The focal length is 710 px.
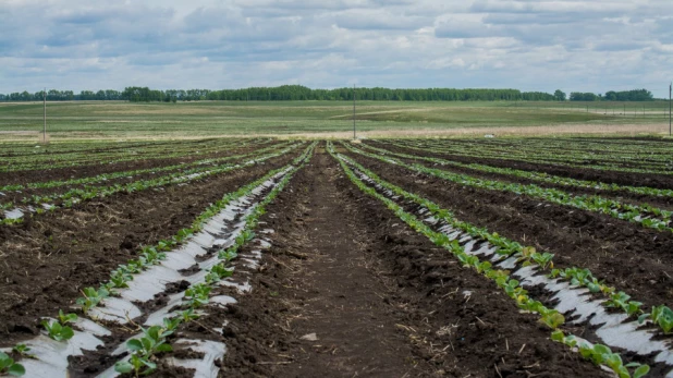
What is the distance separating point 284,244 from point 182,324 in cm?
632

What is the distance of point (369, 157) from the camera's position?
42.6 m

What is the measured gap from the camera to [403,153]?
156ft

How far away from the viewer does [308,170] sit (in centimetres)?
3375

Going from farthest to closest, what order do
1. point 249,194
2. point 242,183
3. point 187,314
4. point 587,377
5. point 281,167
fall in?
point 281,167, point 242,183, point 249,194, point 187,314, point 587,377

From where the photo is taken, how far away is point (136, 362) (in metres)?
5.62

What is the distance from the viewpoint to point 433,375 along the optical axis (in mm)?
6684

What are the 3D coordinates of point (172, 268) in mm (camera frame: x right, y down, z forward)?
(-2460, 1193, 10727)

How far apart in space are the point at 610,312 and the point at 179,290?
537 cm

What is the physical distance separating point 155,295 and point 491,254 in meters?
5.18

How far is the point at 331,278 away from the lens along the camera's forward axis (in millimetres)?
11055

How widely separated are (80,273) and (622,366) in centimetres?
691

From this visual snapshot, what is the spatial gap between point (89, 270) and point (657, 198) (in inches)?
572

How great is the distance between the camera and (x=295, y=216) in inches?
699

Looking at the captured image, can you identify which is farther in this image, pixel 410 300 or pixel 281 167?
pixel 281 167

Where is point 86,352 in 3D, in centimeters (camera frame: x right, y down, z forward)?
(-234, 153, 669)

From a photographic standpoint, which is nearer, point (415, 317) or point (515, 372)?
point (515, 372)

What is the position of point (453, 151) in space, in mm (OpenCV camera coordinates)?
(7721, -2442, 47125)

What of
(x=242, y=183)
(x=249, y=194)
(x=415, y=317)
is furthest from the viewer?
(x=242, y=183)

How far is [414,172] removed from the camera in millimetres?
28703

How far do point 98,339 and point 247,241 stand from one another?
535cm

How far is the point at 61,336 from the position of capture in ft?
21.2

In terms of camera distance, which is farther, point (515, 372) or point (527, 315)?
point (527, 315)
